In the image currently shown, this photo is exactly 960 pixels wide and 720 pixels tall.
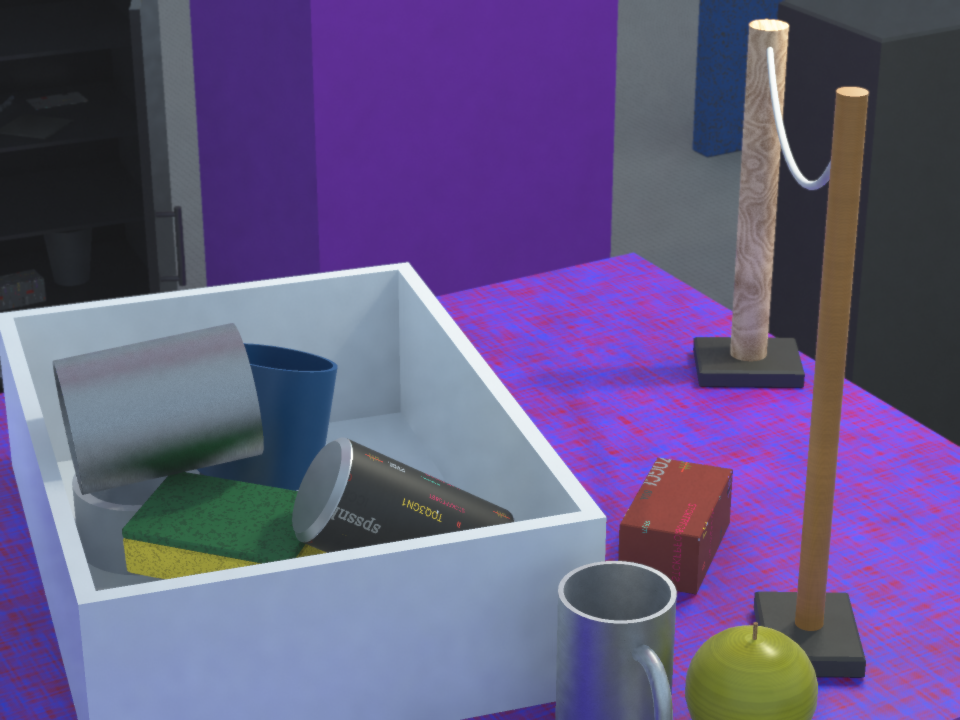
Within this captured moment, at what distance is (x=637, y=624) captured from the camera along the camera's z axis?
109.9 centimetres

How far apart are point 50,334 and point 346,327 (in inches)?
8.47

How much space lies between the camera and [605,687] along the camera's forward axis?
3.659 feet

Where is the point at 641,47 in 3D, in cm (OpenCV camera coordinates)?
(39.3, -76.0, 496.7)

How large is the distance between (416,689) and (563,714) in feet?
0.29

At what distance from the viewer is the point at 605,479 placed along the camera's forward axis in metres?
1.46

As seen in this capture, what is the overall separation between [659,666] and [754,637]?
81 millimetres

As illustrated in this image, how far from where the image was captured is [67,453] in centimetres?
147.4

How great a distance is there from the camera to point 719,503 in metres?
1.35

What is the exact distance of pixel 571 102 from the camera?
2541 millimetres

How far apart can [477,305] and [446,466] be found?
32.0cm

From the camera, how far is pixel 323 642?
114.1cm

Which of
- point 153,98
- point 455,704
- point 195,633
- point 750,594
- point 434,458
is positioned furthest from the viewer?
point 153,98

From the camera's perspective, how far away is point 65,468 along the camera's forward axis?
146.6 cm

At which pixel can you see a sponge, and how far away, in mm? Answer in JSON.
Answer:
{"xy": [211, 527], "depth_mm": 1214}

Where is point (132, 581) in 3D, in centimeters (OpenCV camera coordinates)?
(-22.6, 14.4, 132.6)

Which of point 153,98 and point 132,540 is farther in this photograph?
point 153,98

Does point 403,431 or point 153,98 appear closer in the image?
point 403,431
